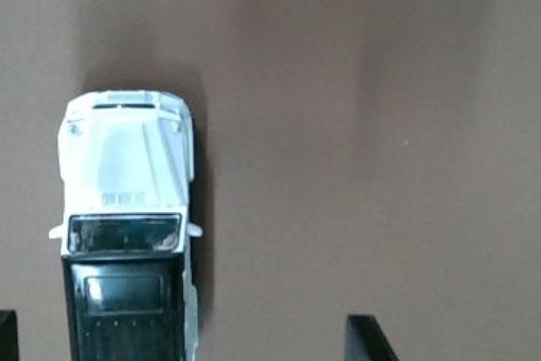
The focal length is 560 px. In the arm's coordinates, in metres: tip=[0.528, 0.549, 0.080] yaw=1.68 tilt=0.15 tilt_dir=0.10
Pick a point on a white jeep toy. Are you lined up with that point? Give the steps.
White jeep toy: pixel (124, 250)
Spot straight below the gripper: (192, 256)
Error right in the image ≈ -0.023 m
Error up in the image ≈ 0.007 m
Image right, in the arm's axes = (cos(yaw), sin(yaw)) = (cos(1.68), sin(1.68)) = (-0.109, 0.994)
Image up, in the arm's axes = (-sin(yaw), cos(yaw)) = (-0.994, -0.109)
Move = error right × image right + error up × image up = -0.023 × (-0.109, 0.994) + 0.007 × (-0.994, -0.109) = (-0.004, -0.024) m
New position = tip + move = (0.528, 0.549) + (-0.004, -0.024) = (0.524, 0.525) m
Distance to move = √((-0.004)² + (-0.024)²) = 0.024 m
Lined up (within 0.02 m)? 0.024 ≥ 0.02, so no
